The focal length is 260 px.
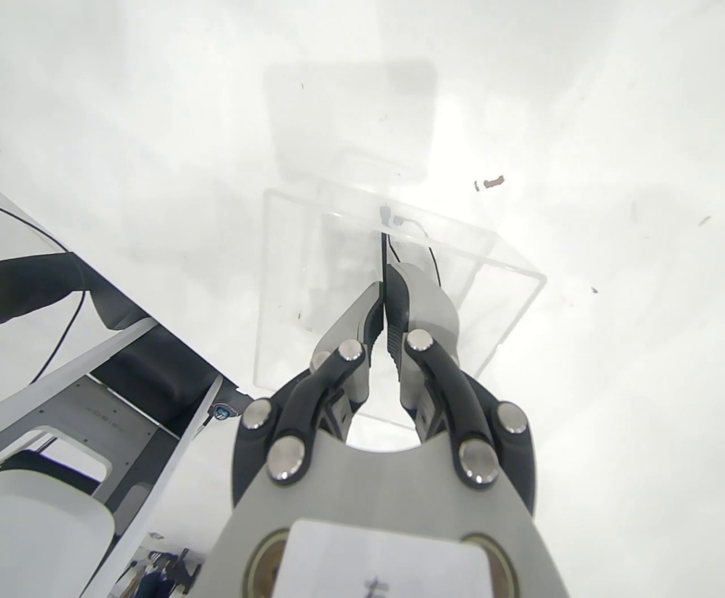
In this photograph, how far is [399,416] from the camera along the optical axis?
0.183 metres

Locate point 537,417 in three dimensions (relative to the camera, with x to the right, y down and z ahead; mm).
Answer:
(104, 93, 170)

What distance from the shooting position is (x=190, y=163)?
0.117 m

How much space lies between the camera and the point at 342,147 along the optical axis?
0.107 meters

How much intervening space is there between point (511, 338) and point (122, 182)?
21.8 centimetres

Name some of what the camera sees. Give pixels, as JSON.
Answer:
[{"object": "zip tie", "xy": [385, 253]}, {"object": "clear plastic block", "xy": [283, 253]}, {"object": "thin black wire", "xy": [431, 251]}]

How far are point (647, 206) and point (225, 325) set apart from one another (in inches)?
8.93

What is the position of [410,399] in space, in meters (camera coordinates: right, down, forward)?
(0.009, 0.042, 0.087)

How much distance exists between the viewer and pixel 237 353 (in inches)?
6.74

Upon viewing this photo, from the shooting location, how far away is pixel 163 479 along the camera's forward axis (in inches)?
14.75

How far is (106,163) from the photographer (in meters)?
0.121

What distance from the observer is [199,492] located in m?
1.796

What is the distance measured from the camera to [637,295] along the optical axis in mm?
124

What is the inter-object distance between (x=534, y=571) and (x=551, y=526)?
288 millimetres

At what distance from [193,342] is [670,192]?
10.50 inches

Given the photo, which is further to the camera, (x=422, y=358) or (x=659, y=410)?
(x=659, y=410)

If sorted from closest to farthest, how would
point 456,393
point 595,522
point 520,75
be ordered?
point 456,393 → point 520,75 → point 595,522

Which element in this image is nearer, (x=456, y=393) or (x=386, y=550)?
(x=386, y=550)
